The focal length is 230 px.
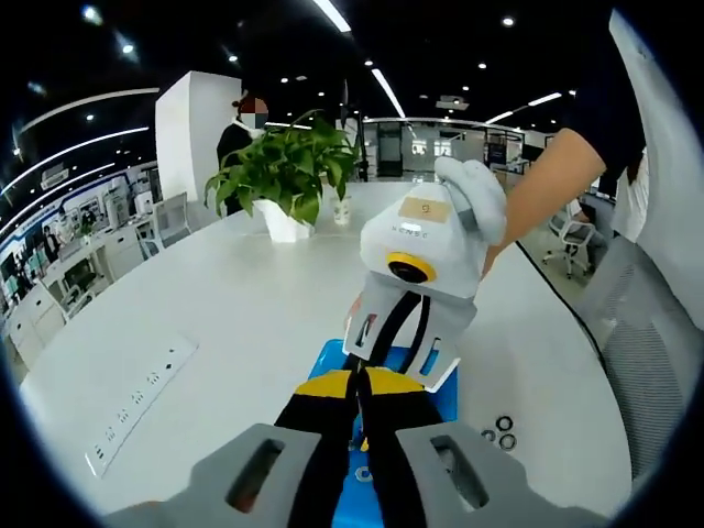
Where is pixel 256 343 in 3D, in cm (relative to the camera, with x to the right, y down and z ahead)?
(-13.4, 10.6, 28.1)

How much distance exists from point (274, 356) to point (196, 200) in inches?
117.84

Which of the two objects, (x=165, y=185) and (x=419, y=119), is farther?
(x=419, y=119)

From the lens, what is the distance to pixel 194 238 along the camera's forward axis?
775 millimetres

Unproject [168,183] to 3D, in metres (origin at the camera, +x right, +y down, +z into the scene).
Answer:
(-2.647, -1.163, 2.332)

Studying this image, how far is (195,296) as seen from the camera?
0.39 metres

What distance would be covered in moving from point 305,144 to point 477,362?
0.51 meters

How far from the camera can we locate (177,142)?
2.03m

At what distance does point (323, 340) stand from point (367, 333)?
13.8 cm

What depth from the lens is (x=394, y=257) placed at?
0.12 metres

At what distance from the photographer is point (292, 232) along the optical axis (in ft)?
1.98

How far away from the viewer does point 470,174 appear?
107 mm

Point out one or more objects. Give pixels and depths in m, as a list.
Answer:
- potted plant (288,165): 0.465 m

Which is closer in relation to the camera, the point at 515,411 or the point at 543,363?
the point at 515,411

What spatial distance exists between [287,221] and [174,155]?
3042mm

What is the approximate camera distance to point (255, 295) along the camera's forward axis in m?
0.39

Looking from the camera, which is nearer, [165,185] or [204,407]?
[204,407]

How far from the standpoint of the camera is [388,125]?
191.62 inches
